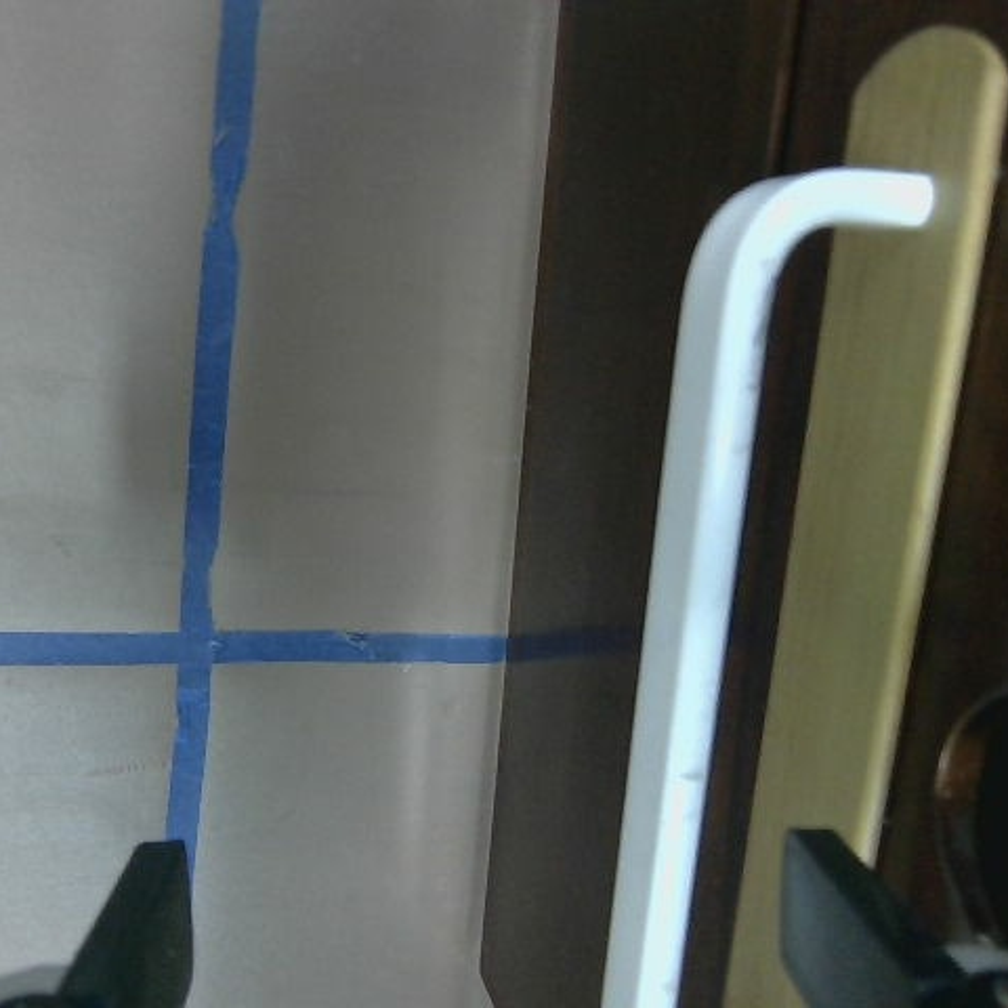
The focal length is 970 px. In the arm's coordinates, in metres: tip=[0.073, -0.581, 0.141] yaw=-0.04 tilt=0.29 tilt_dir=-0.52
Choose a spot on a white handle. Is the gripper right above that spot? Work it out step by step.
White handle: pixel (702, 526)
Where the gripper would land: (317, 583)
Offset right in the image: about 0.033 m
Offset up in the image: about 0.056 m
Image right, in the arm's axes = (cos(yaw), sin(yaw)) = (cos(-0.04), sin(-0.04)) = (0.999, -0.040)
Image up, in the arm's axes = (-sin(yaw), cos(yaw)) = (0.040, 0.999)
Move = offset right * image right + offset up * image up = 0.033 * (0.999, -0.040) + 0.056 * (0.040, 0.999) = (0.035, 0.055) m
Target = tip + move = (0.073, -0.581) + (0.035, 0.055) = (0.108, -0.526) m
Distance to move = sqrt(0.035^2 + 0.055^2) = 0.065 m
Lined up (within 0.02 m)? 0.065 >= 0.02, so no
